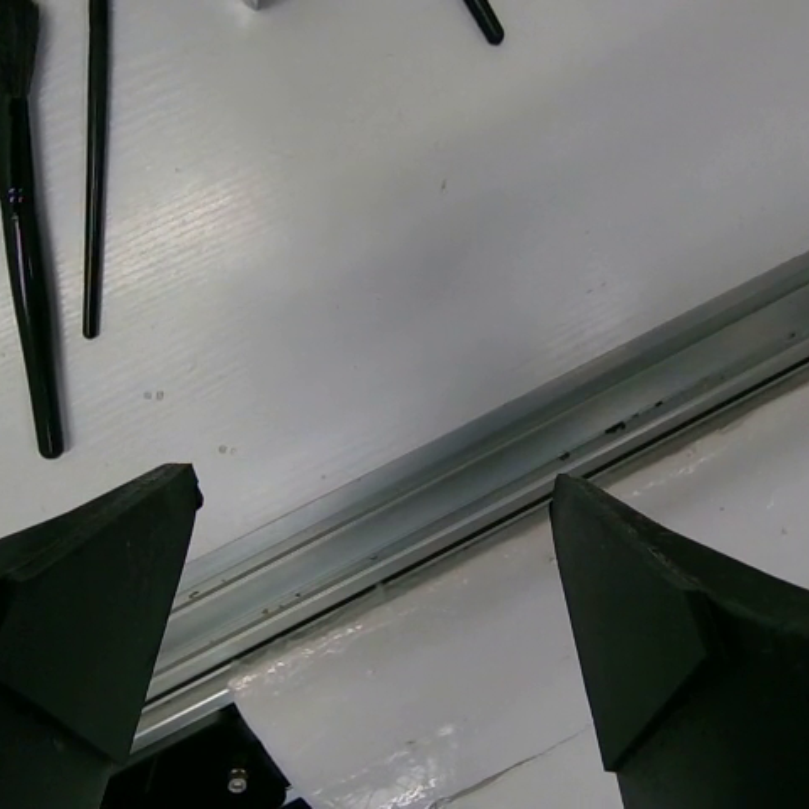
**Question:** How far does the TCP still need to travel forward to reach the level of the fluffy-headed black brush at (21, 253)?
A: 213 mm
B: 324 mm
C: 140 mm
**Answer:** C

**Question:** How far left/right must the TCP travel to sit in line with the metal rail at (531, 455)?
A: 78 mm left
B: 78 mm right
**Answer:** B

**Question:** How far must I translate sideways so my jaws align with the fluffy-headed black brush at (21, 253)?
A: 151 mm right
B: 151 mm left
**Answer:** B

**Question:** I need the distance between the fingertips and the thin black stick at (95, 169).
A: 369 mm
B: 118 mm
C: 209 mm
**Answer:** C

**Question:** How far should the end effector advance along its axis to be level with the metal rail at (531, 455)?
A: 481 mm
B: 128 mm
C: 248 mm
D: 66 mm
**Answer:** B

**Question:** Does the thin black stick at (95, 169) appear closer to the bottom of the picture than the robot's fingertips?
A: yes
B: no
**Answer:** B

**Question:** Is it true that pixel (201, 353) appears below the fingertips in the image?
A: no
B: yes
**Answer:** A

